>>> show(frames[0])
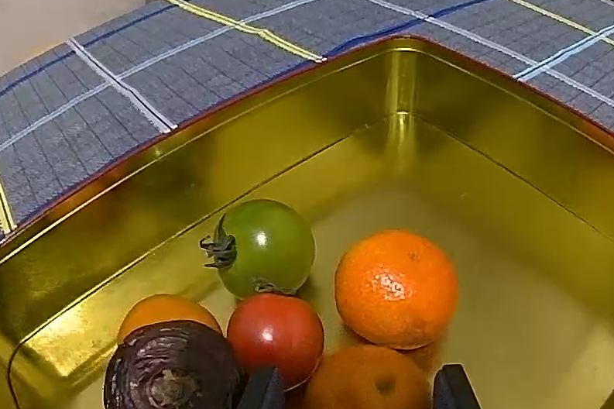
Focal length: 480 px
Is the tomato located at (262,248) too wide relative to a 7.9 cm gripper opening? no
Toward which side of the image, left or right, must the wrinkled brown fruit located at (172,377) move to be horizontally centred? right
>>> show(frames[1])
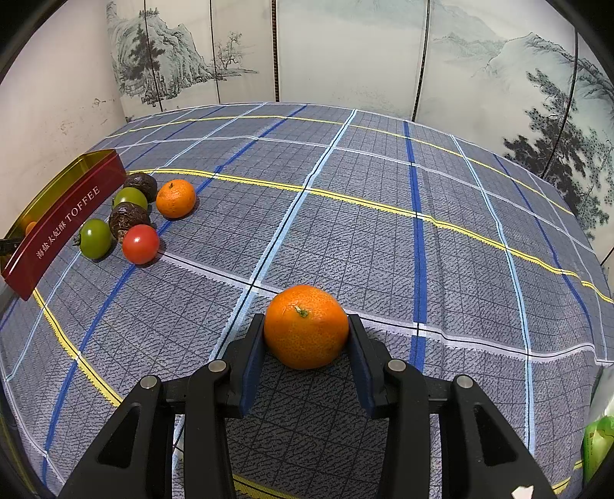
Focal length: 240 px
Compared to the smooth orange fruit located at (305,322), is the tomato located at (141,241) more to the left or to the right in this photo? left
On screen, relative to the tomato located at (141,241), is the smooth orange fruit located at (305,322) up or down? down
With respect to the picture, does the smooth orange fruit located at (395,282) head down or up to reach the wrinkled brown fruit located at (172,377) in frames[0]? down
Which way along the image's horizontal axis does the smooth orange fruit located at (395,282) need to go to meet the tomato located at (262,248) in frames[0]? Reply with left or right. left
